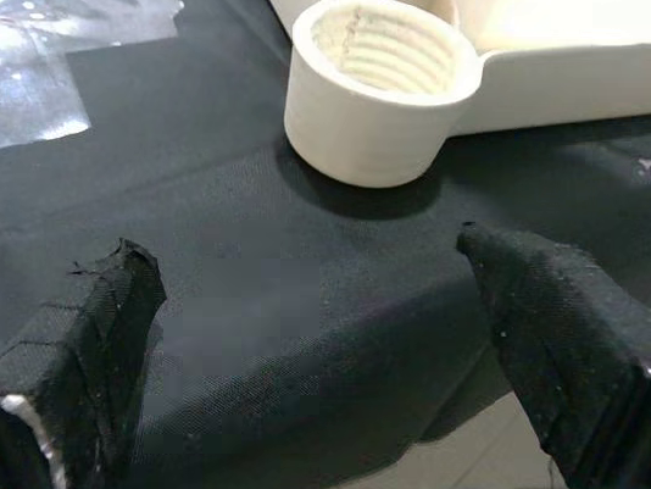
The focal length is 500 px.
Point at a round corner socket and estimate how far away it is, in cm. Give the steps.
Pixel: (384, 78)
Edges: (316, 169), (416, 8)
Span in pixels = √((416 - 316)² + (169 - 8)²) = 190 px
Real span ≈ 6.6 cm
Depth = focal length · real span / span in pixels = 500 · 6.6 / 190 = 17.4 cm
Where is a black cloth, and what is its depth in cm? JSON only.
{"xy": [322, 337], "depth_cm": 13.7}
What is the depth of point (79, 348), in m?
0.069
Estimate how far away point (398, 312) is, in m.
0.146
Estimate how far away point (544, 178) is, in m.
0.189
